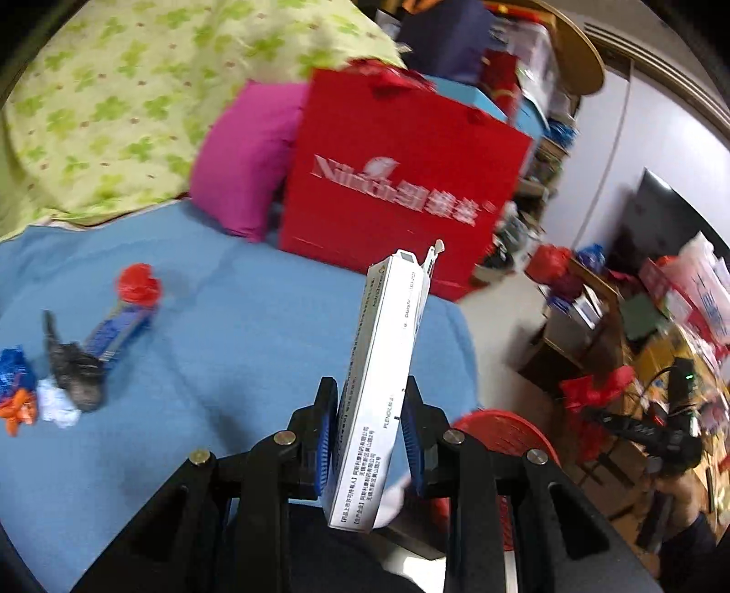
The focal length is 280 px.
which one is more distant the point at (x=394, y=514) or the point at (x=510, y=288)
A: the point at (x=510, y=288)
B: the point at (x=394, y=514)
A
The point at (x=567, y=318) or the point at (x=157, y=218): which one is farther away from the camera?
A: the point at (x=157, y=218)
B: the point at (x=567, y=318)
B
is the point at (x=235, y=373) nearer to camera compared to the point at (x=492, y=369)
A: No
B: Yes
B
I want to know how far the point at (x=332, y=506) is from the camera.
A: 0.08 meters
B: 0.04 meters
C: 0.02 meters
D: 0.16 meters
A
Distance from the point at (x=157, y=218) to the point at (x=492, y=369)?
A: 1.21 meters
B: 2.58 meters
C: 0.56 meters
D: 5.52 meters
A
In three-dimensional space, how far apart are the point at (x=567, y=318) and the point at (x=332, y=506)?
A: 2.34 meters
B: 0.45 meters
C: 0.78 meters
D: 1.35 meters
D
